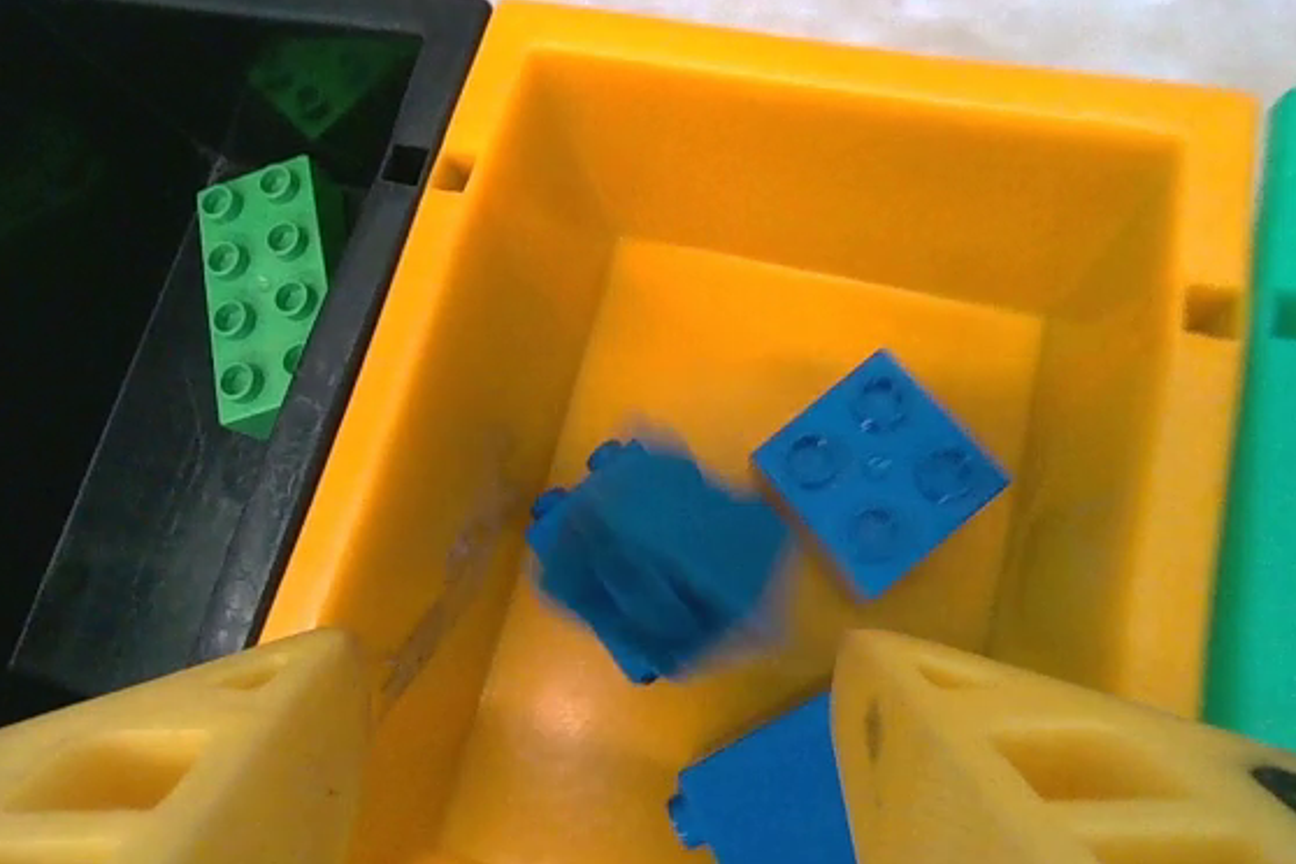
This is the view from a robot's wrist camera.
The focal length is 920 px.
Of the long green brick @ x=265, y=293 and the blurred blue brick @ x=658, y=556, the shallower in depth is the blurred blue brick.
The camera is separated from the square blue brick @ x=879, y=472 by 6 in.
